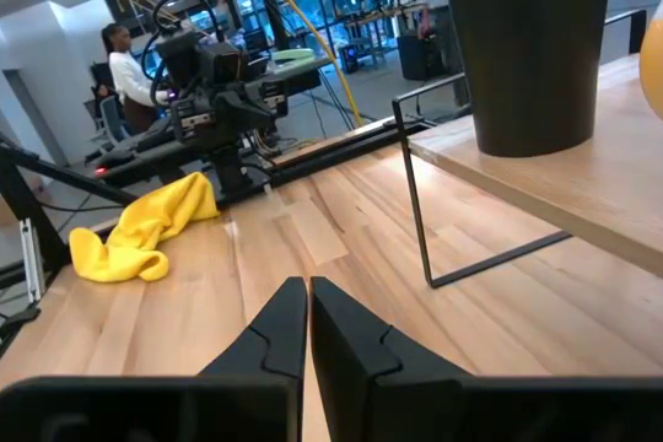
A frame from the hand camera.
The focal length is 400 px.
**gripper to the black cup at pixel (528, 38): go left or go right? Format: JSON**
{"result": "right"}

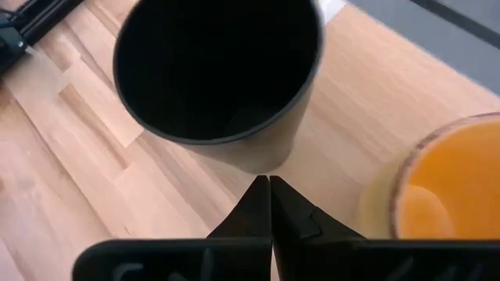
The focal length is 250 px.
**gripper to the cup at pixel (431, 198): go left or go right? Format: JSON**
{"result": "right"}

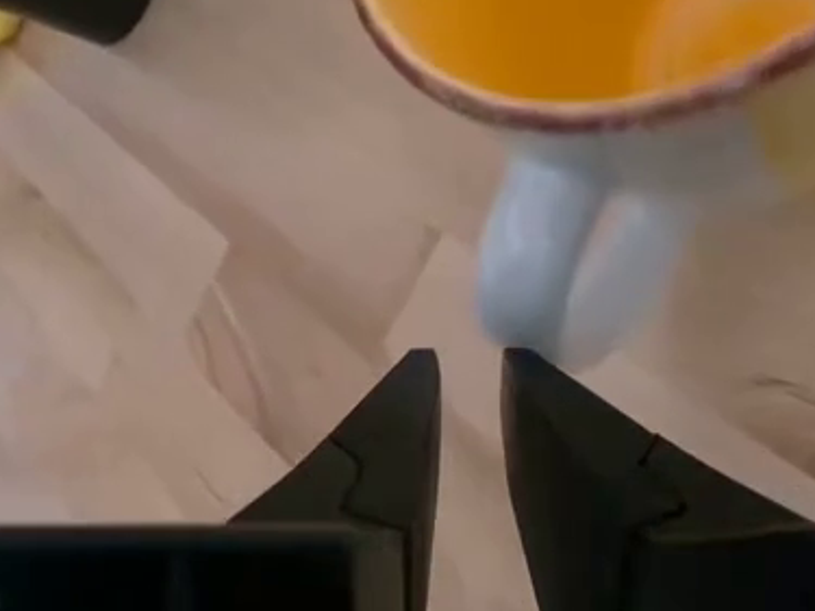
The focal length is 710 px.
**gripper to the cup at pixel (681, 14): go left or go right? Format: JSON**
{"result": "right"}

